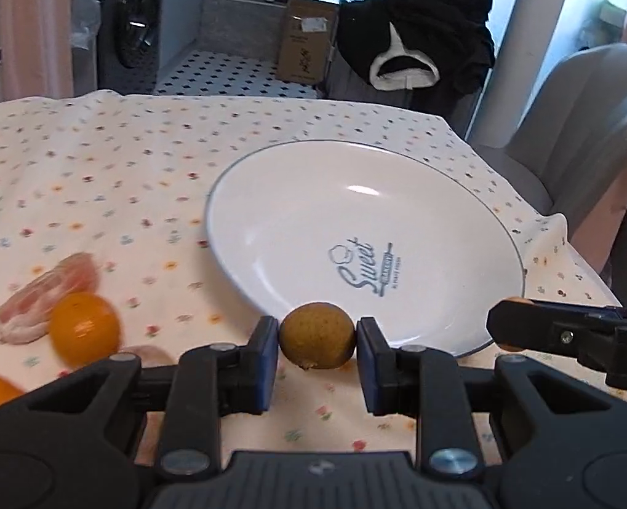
closest to lens, point 388,402 or point 475,35:
point 388,402
Euclidean point 616,409–point 285,288 (m):
0.218
pixel of the white plate:
263,203
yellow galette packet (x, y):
Not visible.
